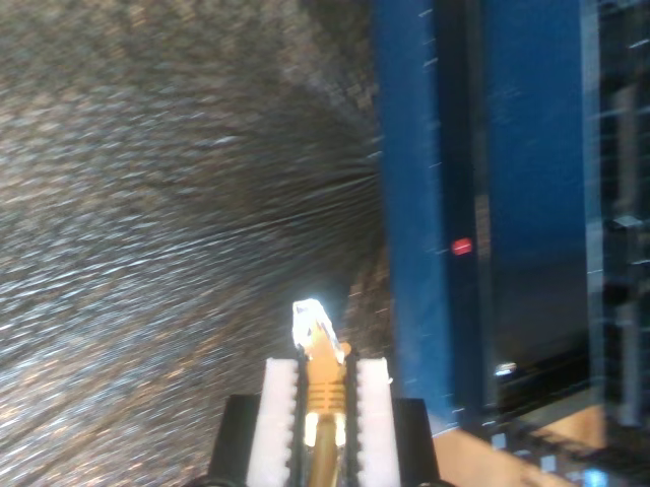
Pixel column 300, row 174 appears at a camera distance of 14.2 inches.
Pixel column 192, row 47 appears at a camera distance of 12.5 inches.
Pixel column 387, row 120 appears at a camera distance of 17.2 inches.
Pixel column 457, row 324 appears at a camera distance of 18.6 inches.
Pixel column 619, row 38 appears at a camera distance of 12.4 inches.
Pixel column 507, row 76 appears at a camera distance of 18.3 inches.
